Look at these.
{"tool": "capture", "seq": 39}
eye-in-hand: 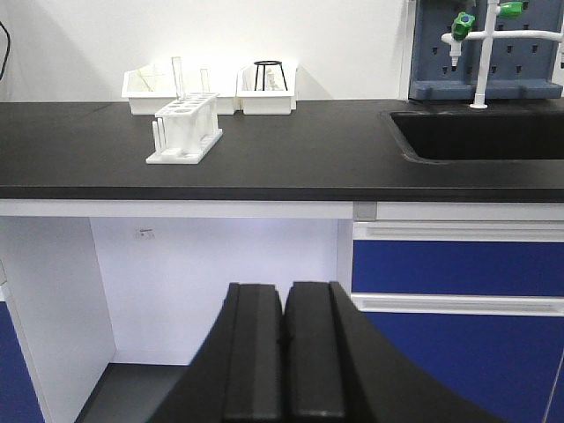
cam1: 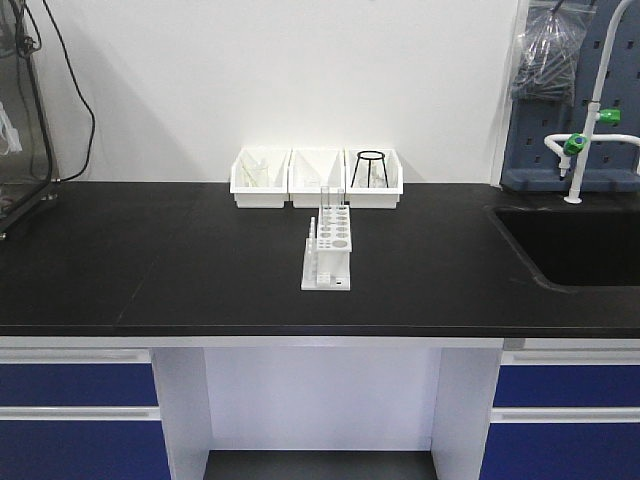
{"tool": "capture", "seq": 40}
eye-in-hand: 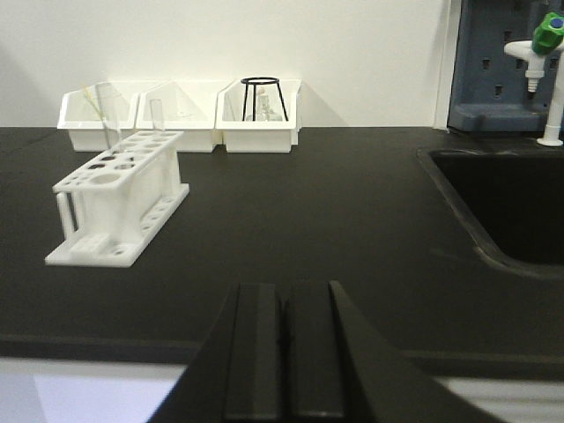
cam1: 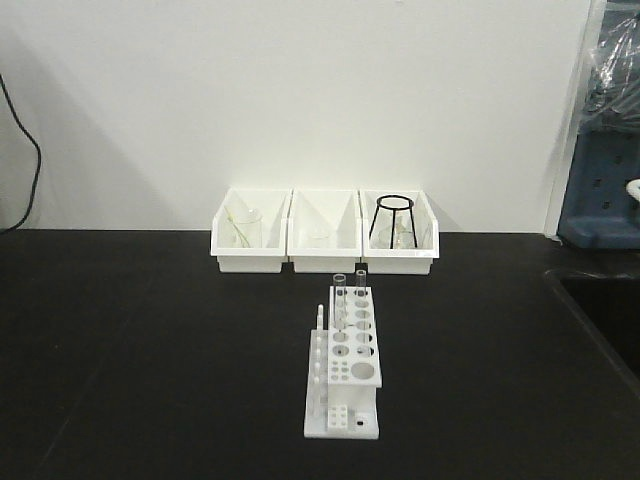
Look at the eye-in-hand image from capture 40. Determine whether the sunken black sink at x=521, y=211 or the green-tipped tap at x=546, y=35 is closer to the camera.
green-tipped tap
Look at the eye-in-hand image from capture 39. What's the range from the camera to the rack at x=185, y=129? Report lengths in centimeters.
82
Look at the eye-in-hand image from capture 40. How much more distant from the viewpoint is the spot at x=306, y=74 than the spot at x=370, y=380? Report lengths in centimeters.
93
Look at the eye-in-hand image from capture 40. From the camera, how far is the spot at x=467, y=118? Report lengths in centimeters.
90
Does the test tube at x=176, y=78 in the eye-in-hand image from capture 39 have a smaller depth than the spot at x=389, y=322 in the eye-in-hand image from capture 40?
no
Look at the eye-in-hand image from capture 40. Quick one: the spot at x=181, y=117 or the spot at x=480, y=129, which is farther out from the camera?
spot at x=181, y=117
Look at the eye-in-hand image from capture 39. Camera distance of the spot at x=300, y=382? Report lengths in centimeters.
8
